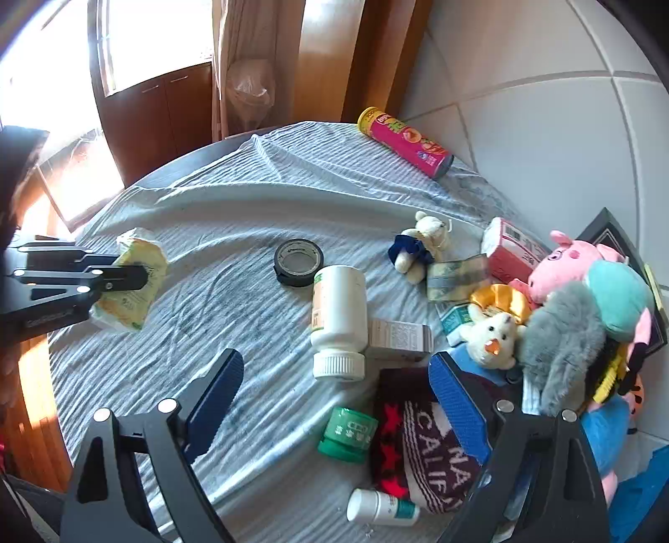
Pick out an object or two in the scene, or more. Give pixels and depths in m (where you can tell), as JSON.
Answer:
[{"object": "green jar", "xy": [349, 435], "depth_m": 0.178}, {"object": "small white bottle", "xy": [383, 508]}, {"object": "blue container", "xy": [644, 497]}, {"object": "maroon hat", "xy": [422, 443], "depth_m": 0.185}]

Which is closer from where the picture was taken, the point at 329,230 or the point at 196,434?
the point at 196,434

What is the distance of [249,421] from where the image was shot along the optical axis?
0.670ft

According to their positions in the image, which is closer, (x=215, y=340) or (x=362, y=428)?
(x=362, y=428)

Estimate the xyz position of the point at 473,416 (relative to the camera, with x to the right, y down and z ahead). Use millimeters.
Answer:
(49, 47, 71)

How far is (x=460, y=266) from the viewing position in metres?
0.26

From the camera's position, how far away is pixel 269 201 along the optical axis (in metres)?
0.34

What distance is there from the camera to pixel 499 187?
19.81 inches

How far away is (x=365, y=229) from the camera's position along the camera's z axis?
0.35 meters

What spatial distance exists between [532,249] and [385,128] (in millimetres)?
359

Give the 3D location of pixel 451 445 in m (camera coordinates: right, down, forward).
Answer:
(0.105, 0.145, 0.177)

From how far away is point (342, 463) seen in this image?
195 mm

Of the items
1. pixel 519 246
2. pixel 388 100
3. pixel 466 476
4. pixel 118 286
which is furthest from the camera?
pixel 388 100

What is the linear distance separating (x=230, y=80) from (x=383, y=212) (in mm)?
1158

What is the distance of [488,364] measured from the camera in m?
0.20

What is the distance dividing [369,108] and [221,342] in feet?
1.72

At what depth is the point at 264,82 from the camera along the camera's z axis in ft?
2.94

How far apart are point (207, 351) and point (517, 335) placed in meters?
0.31
